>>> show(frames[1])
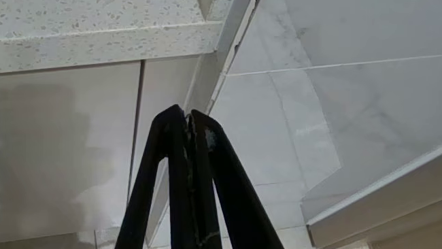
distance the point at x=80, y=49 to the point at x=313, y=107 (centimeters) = 25
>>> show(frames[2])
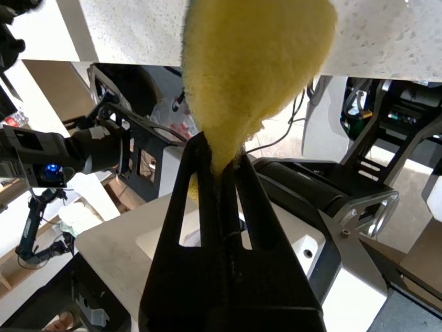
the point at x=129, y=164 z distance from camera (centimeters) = 65
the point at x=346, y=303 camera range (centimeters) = 41
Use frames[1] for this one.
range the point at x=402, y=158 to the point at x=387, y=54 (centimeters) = 35
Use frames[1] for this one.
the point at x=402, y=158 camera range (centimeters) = 69
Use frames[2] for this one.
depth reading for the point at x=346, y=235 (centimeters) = 43
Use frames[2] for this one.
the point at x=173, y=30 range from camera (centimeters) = 32
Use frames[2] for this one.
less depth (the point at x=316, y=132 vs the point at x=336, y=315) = point at x=336, y=315
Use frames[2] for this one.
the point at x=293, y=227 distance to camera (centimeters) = 43
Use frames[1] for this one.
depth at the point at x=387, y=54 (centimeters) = 38
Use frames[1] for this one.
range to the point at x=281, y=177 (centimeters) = 68
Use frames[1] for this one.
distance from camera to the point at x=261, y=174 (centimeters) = 65
